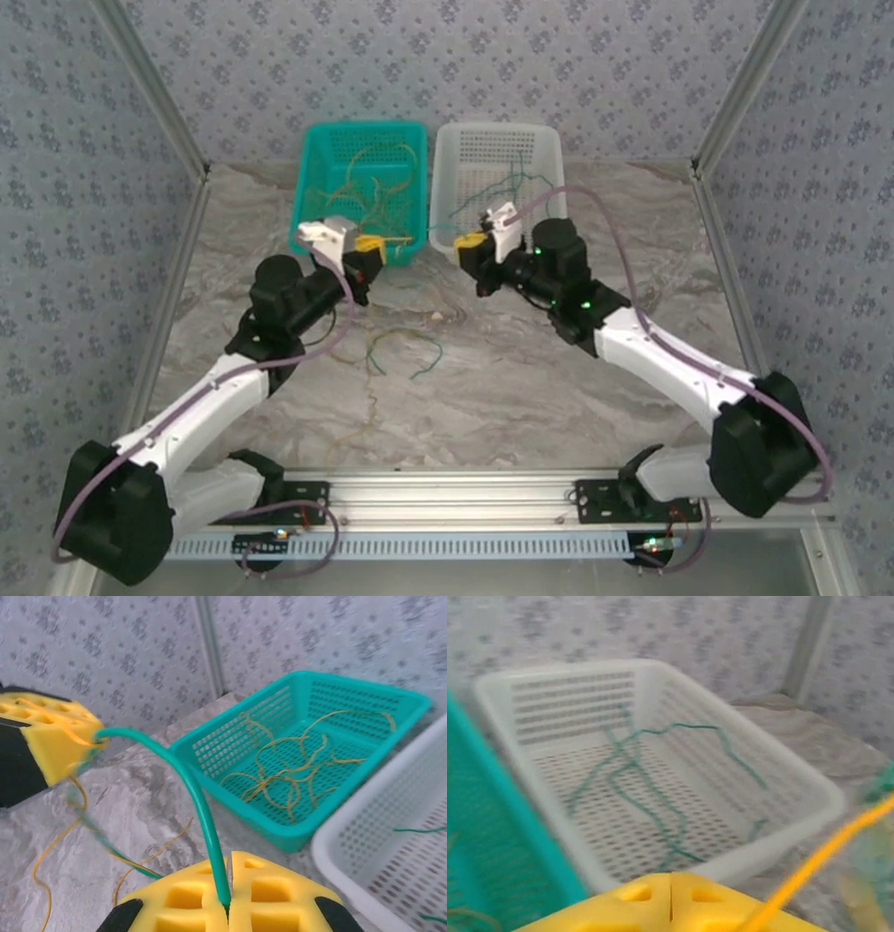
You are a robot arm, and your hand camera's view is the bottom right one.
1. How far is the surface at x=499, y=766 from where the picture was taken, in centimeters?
Looks like 37.4 centimeters.
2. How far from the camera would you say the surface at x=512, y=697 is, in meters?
Around 0.521 meters.
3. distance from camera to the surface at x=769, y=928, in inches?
Approximately 2.8 inches.
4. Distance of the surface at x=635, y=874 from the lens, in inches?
Roughly 17.2 inches.
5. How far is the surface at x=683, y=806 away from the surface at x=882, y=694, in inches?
It's about 18.6 inches.
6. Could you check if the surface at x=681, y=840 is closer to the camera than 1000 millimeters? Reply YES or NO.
YES
